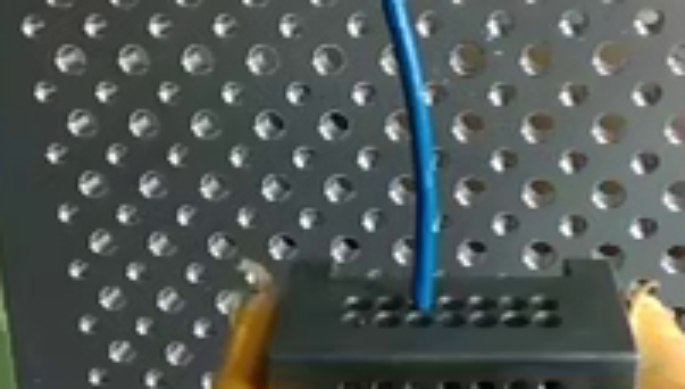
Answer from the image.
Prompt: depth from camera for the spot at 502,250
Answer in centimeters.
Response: 30.6 cm

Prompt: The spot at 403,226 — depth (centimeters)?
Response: 31.1 cm

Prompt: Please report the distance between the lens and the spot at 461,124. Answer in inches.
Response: 11.7 in

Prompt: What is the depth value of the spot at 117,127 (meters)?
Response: 0.322 m

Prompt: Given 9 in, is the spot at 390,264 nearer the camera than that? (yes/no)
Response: No

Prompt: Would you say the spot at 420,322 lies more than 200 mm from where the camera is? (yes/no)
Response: No

